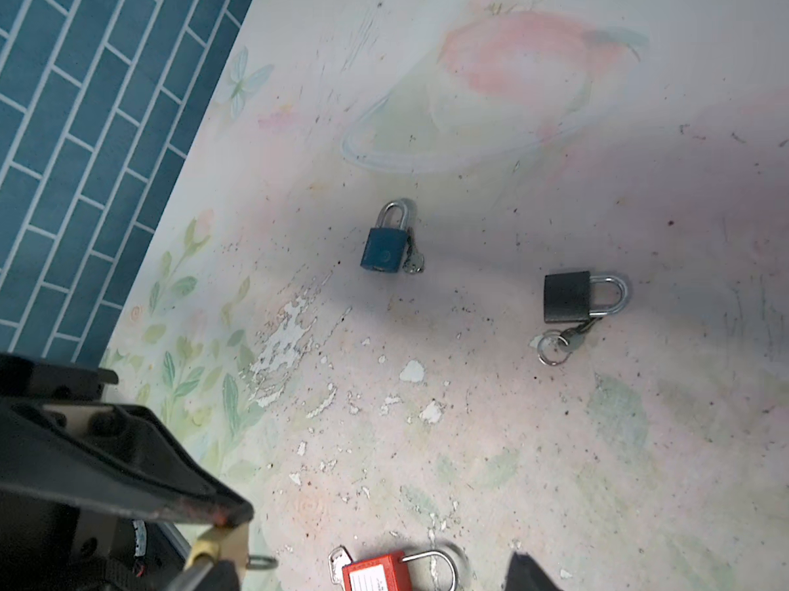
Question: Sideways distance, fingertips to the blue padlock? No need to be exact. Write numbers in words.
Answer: Right two centimetres.

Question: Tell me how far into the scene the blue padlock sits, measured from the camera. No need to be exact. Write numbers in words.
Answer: Thirty-nine centimetres.

